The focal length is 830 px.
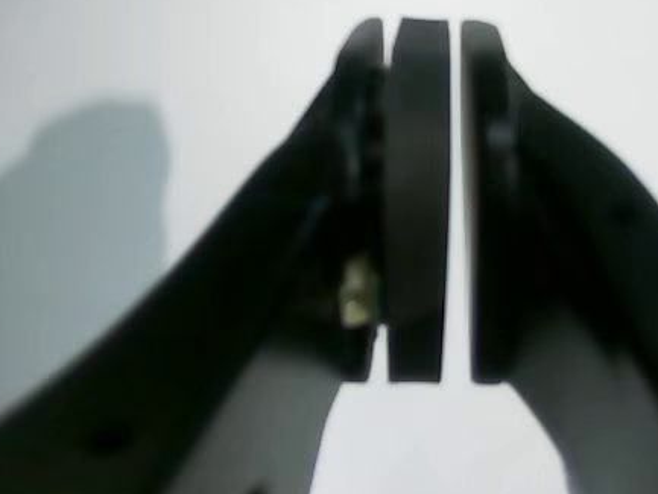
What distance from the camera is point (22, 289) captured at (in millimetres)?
279

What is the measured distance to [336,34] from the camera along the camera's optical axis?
0.904 ft

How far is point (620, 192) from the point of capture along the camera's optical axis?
8.2 centimetres

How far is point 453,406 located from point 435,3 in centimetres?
14.6

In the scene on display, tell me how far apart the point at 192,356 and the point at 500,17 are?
24.4 centimetres

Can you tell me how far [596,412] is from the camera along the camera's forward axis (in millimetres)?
76

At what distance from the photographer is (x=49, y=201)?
27.4 centimetres

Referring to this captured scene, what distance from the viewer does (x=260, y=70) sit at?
0.275m

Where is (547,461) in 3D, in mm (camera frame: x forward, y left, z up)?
(326, -86, -82)

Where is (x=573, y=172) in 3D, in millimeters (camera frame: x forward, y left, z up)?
(85, -26, 8)

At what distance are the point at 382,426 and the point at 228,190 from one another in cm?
10.2

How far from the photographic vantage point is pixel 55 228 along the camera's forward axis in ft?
0.906

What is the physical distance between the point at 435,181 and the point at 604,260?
0.080 ft

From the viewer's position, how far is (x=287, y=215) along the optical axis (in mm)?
84

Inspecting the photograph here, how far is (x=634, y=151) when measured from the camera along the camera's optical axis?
0.998ft

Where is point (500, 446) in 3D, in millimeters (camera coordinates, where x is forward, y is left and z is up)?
(321, -66, -75)

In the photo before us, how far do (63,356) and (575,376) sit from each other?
23.1cm
